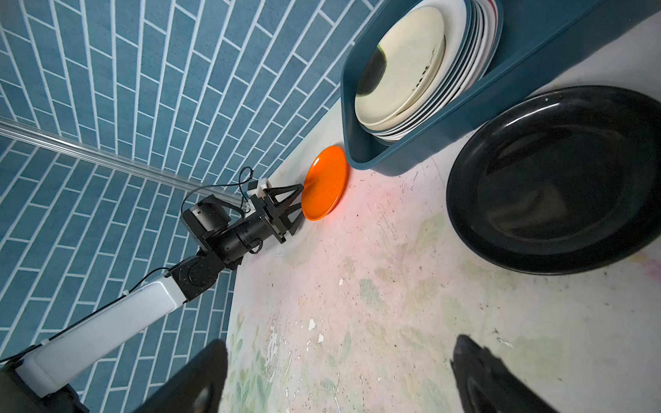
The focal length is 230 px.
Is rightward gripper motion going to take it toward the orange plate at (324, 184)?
no

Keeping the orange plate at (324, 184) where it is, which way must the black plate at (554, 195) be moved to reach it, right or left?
left

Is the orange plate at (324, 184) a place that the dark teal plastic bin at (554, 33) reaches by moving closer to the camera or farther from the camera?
farther

